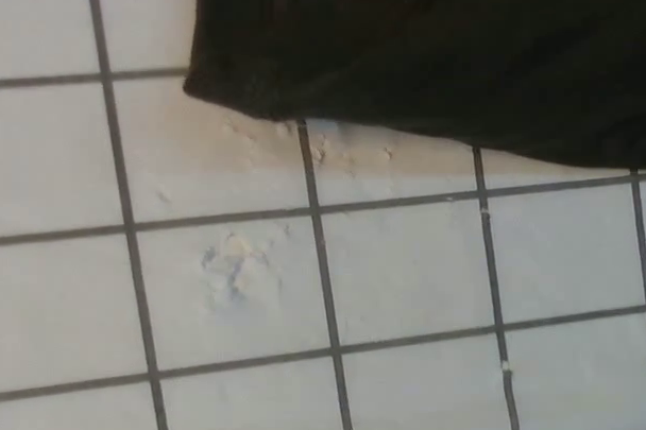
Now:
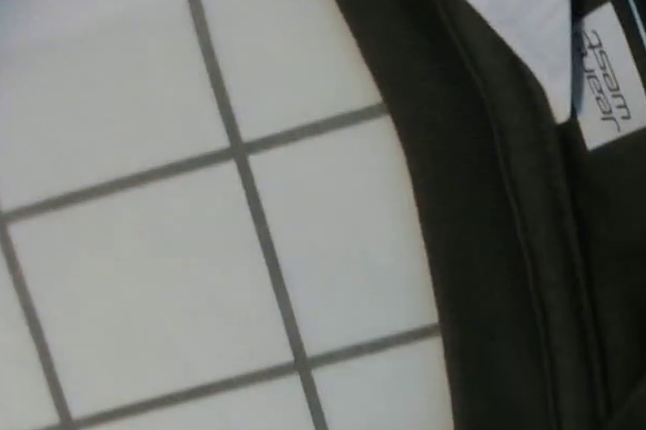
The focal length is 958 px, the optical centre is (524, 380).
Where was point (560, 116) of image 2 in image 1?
out of view
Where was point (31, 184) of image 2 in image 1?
out of view
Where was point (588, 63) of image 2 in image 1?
out of view
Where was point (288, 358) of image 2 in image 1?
out of view
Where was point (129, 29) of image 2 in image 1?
out of view
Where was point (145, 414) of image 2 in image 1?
out of view
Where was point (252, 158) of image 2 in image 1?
out of view
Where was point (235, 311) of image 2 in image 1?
out of view
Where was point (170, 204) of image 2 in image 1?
out of view
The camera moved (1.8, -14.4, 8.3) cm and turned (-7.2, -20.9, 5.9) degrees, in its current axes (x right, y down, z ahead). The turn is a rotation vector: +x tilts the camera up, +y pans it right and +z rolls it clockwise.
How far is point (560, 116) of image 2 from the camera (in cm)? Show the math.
Same point in image 1: out of view, so can't triangulate
Estimated depth ≈ 16.9 cm
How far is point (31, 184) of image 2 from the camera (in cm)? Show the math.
Same point in image 1: out of view, so can't triangulate
Estimated depth ≈ 18.2 cm
